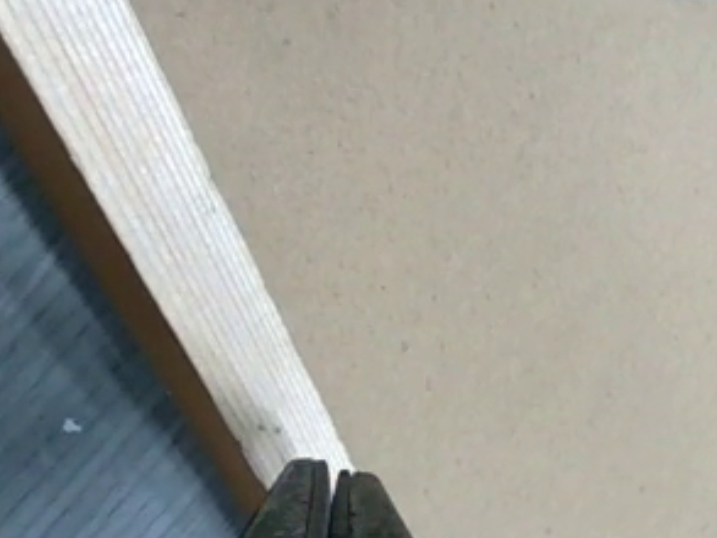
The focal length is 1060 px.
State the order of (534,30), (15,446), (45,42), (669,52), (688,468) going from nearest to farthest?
(45,42)
(15,446)
(534,30)
(669,52)
(688,468)

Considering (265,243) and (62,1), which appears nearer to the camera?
(62,1)

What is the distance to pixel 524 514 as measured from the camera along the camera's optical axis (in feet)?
0.747

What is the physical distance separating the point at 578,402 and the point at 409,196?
0.079 m

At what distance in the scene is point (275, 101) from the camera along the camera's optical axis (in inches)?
5.91

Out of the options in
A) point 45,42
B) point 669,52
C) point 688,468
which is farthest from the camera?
point 688,468

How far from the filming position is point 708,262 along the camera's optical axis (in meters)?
0.248

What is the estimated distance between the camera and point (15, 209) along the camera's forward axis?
13.6 cm

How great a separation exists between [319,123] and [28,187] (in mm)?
43

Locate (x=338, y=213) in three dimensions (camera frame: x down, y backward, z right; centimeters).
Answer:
(-0.8, -16.5, -0.3)

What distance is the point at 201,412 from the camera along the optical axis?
15.9 cm

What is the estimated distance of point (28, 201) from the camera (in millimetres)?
137

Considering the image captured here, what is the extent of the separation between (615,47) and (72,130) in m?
0.112

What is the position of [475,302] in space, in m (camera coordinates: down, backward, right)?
(0.006, -0.194, 0.021)

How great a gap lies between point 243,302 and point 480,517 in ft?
0.307

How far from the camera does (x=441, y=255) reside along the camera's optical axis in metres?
0.183

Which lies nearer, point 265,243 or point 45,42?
point 45,42

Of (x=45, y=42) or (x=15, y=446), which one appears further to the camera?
(x=15, y=446)

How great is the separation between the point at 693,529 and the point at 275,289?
181mm

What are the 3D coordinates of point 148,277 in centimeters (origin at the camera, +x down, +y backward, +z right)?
(0.1, -13.6, -2.7)

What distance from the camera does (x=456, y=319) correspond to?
0.192 metres

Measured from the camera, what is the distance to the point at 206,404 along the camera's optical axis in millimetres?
153

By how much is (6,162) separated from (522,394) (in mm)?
118
